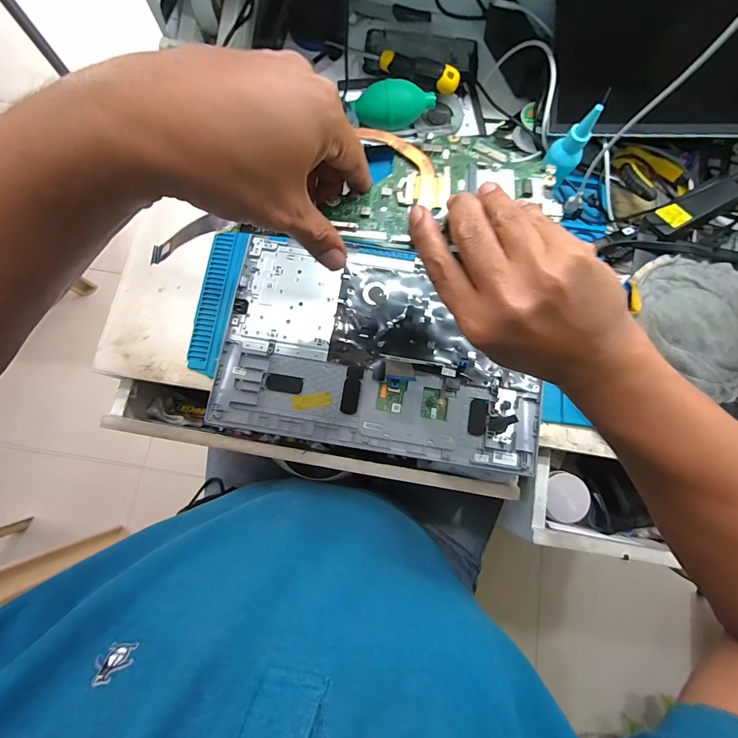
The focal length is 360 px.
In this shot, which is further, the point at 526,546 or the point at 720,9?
the point at 526,546

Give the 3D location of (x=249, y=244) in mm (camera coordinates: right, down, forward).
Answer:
(-144, -149, 434)

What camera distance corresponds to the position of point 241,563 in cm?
27.5

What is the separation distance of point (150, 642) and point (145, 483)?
1.011 metres

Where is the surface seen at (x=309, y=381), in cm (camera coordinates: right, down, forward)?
(-6.7, 1.4, 40.9)

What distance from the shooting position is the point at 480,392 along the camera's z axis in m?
0.408

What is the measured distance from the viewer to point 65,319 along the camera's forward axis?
1119 millimetres

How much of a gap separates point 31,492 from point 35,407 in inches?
10.55

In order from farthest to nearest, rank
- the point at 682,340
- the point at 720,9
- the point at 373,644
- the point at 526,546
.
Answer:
the point at 526,546, the point at 720,9, the point at 682,340, the point at 373,644

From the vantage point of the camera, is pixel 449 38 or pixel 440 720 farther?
pixel 449 38

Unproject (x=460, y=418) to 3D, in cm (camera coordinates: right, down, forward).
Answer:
(10.2, 5.5, 40.4)

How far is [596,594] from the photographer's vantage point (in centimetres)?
93.8

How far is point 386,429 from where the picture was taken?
0.395 metres

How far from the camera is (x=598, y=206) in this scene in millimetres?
462

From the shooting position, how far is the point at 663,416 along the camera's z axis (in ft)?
0.729

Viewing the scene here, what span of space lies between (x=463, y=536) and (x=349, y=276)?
41.2 cm

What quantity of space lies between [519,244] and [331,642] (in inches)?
10.25

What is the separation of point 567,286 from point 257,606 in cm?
27.1

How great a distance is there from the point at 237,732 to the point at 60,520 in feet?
4.512

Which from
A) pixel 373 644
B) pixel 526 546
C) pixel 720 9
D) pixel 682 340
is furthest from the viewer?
pixel 526 546

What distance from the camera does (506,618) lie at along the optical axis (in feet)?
3.623

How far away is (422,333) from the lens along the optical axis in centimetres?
42.3

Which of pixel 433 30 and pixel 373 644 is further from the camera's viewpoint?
pixel 433 30
